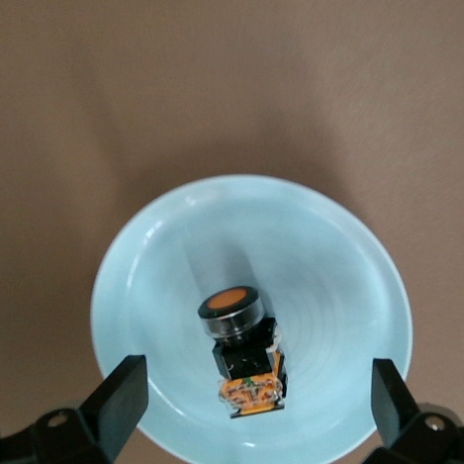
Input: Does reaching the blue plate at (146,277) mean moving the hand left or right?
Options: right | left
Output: left
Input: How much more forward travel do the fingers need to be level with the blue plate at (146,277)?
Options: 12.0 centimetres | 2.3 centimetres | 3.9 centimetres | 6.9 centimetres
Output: 6.9 centimetres
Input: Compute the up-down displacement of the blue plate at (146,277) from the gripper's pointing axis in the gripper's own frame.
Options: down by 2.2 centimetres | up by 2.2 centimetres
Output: up by 2.2 centimetres
